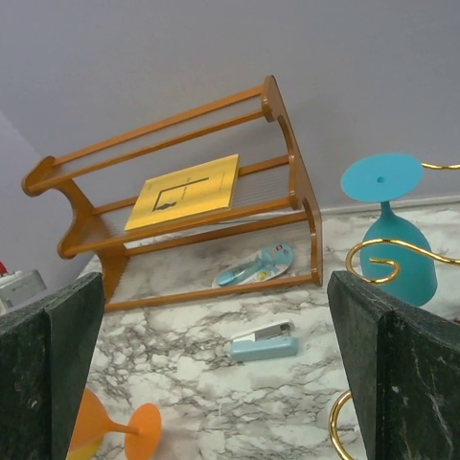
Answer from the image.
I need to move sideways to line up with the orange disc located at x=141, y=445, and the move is eleven centimetres left.
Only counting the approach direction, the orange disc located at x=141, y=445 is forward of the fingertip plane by two centimetres.
